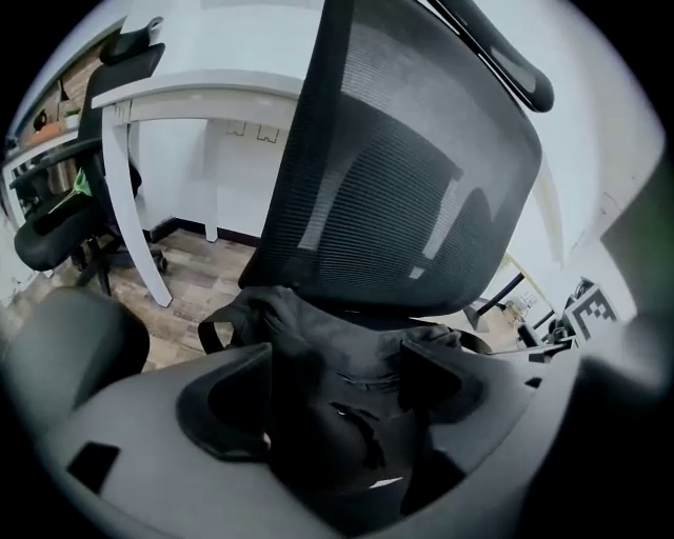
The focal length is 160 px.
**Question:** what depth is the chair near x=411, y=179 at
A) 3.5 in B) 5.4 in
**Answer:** B) 5.4 in

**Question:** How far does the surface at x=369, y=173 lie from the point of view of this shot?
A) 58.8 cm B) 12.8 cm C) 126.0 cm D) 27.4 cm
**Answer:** B) 12.8 cm

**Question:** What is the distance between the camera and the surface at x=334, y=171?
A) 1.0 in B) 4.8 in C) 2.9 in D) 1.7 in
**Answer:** B) 4.8 in

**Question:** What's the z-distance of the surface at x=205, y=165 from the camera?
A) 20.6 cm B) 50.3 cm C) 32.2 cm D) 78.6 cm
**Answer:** B) 50.3 cm

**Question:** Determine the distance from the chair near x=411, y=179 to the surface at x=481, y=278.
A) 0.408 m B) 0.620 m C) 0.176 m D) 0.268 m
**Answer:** D) 0.268 m

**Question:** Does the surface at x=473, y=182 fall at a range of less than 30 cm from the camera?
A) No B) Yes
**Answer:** B) Yes

